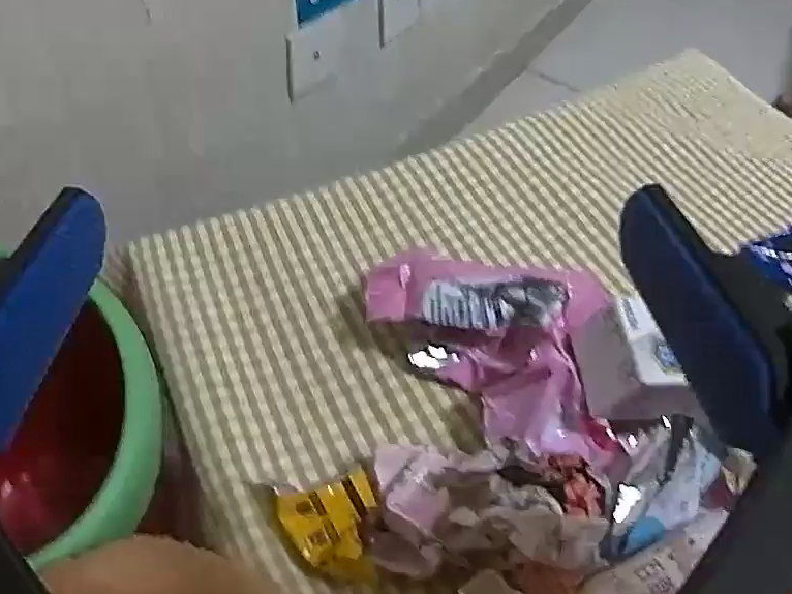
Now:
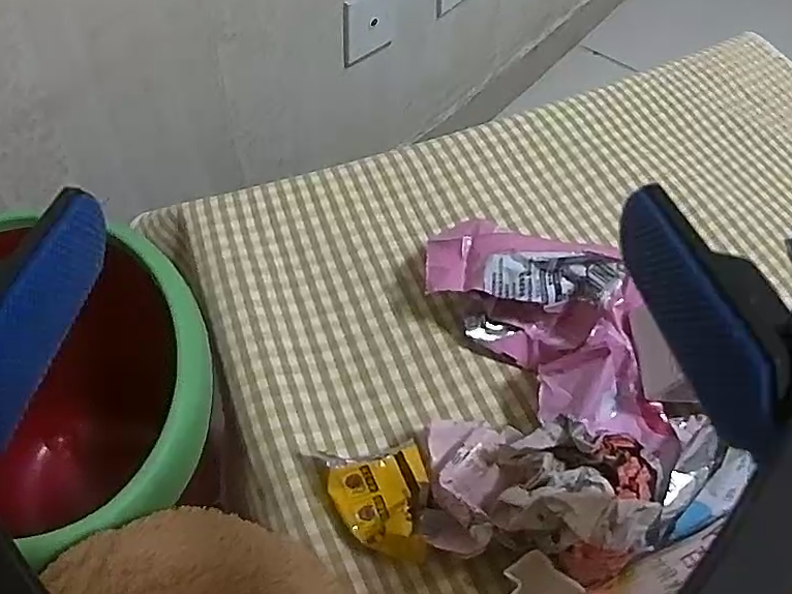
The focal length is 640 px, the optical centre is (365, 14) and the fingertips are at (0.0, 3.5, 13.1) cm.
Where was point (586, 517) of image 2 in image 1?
[531, 535]
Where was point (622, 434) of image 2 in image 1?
[568, 452]
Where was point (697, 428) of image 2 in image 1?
[646, 444]
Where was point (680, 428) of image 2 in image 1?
[629, 445]
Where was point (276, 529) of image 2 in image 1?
[231, 556]
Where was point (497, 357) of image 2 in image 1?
[442, 382]
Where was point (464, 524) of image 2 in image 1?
[415, 545]
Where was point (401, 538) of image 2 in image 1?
[352, 561]
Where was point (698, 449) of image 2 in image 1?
[647, 464]
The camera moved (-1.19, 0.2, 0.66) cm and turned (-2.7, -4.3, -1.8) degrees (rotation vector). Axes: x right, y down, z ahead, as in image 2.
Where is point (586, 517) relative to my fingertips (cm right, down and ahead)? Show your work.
In image 1: (531, 535)
Lens distortion: too large to triangulate
Depth by eye ≈ 17.1 cm
Right of the camera ≈ 8.2 cm
Down from the camera ≈ 18.6 cm
From the fingertips = (right, down, depth) − fingertips = (8.2, 18.6, 17.1) − (0.0, 3.5, 13.1) = (8.2, 15.1, 4.0) cm
Is that point where the fingertips would close? no
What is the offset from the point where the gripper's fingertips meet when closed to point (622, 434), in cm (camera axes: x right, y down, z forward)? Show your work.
In image 1: (568, 452)
Lens distortion: too large to triangulate
Depth by eye ≈ 22.6 cm
Right of the camera ≈ 11.7 cm
Down from the camera ≈ 19.0 cm
From the fingertips = (right, down, depth) − fingertips = (11.7, 19.0, 22.6) − (0.0, 3.5, 13.1) = (11.7, 15.5, 9.5) cm
Is that point where the fingertips would close? no
